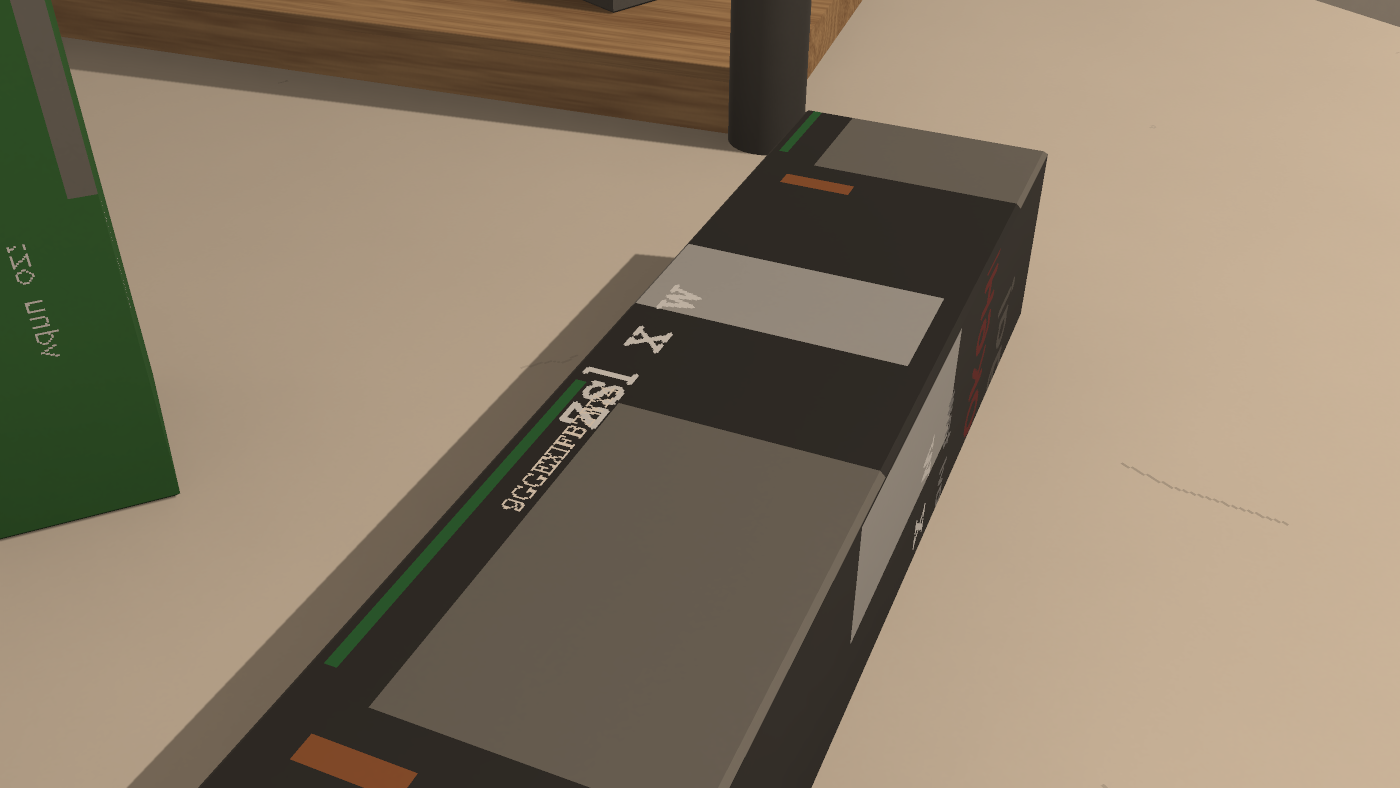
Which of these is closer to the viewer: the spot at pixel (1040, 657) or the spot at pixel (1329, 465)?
the spot at pixel (1040, 657)

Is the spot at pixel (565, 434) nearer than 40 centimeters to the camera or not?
yep

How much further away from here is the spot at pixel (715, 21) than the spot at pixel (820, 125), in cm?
11.2 centimeters

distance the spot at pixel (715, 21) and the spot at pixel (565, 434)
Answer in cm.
22.3 centimeters

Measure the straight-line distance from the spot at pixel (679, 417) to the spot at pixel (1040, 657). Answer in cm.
6.5 centimeters

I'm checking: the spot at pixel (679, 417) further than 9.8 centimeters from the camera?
yep

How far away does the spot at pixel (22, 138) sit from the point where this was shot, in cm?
18.5 centimeters

